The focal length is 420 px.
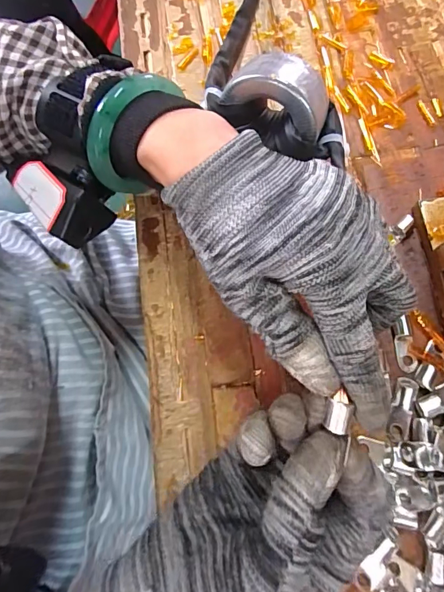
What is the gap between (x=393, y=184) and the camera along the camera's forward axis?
10.67 inches

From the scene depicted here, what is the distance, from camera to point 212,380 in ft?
0.892

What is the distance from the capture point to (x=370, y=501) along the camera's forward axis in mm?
203

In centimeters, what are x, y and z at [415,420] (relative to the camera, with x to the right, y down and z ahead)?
(10.9, 6.2, 24.6)

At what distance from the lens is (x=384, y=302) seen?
189 mm

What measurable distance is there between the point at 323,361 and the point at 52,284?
0.869 feet

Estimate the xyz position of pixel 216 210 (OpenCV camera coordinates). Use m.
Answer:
(-0.001, -0.039, 0.175)

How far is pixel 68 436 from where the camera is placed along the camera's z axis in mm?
341

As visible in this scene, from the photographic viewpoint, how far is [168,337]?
10.97 inches

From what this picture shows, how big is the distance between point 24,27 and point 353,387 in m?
0.253

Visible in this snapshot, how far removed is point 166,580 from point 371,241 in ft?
0.519

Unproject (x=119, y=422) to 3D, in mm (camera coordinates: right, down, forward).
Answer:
(-73, 83, 368)

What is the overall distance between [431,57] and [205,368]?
0.287 m

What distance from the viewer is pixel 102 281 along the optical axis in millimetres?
393

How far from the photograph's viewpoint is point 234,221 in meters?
0.171

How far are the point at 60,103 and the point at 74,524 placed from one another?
27.8cm

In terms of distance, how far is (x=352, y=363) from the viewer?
17.5 centimetres

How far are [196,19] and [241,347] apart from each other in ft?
0.860
